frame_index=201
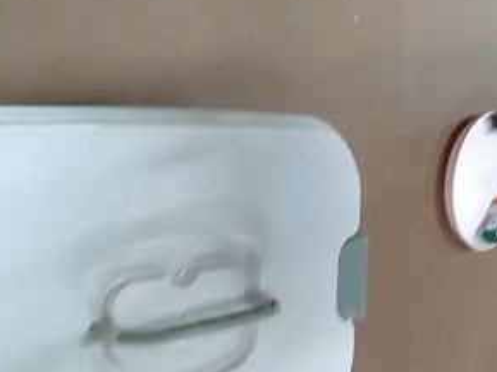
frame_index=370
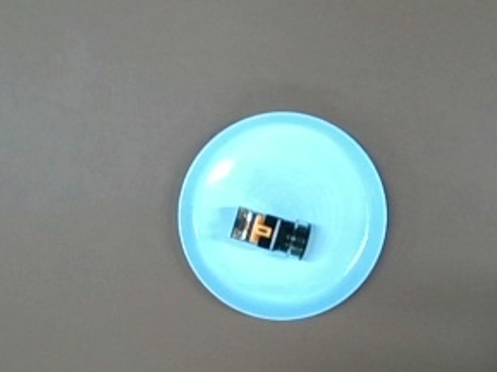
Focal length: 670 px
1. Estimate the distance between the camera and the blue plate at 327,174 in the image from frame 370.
About 0.607 m
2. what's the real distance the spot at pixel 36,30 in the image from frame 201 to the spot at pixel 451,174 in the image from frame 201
About 0.538 m
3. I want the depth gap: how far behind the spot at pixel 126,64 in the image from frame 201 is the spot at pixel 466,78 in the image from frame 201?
About 0.313 m
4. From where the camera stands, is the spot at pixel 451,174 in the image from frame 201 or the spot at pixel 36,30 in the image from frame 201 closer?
The spot at pixel 36,30 in the image from frame 201
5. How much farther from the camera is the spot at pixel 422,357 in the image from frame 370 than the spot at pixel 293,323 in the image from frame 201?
0.142 m
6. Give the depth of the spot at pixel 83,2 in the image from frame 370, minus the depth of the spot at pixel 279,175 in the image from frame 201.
0.184 m
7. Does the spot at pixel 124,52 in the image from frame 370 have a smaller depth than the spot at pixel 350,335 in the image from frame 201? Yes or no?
No
